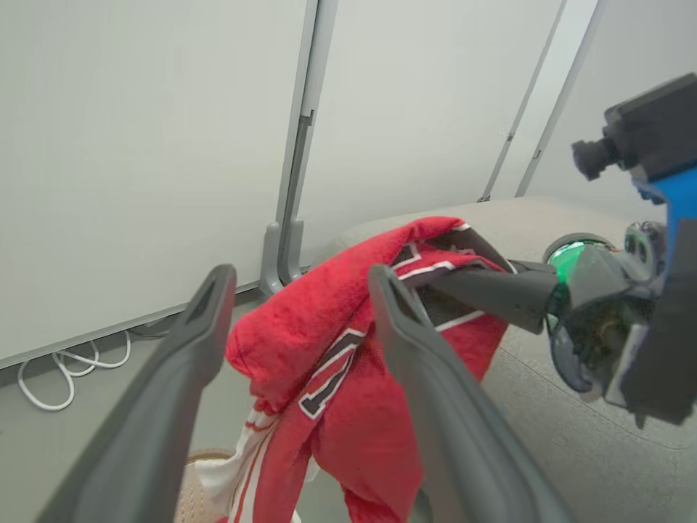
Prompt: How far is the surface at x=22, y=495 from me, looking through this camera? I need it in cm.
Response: 44.1

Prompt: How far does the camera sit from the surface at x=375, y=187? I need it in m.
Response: 1.039

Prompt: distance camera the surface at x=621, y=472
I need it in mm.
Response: 356

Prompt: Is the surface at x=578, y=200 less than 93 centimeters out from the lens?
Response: No

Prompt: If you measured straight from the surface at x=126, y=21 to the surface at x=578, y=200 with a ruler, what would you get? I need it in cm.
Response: 147.3

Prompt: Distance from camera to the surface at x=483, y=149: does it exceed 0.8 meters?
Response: Yes

